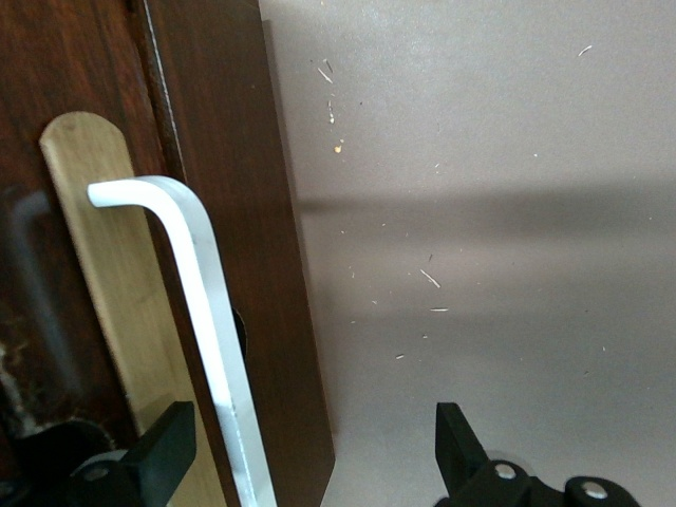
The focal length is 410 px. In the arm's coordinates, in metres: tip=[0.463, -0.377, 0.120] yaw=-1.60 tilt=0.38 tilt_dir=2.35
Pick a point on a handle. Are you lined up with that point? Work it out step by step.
Handle: pixel (201, 296)
Spot straight below the gripper: (375, 285)
Gap right in the image: about -0.023 m
Gap up in the image: about 0.063 m (measured parallel to the ground, though from here the point appears below the landing spot)
Image right, in the arm's axes = (cos(yaw), sin(yaw)) = (cos(-1.60), sin(-1.60)) = (-0.029, -1.000)
Image up, in the arm's axes = (-sin(yaw), cos(yaw)) = (1.000, -0.029)
Move = gap right * image right + gap up * image up = -0.023 * (-0.029, -1.000) + 0.063 * (1.000, -0.029) = (0.064, 0.021) m
Target = tip + move = (0.463, -0.377) + (0.064, 0.021) = (0.527, -0.356) m
Length of the move = sqrt(0.064^2 + 0.021^2) = 0.067 m
Lined up (within 0.02 m)? 0.067 >= 0.02, so no
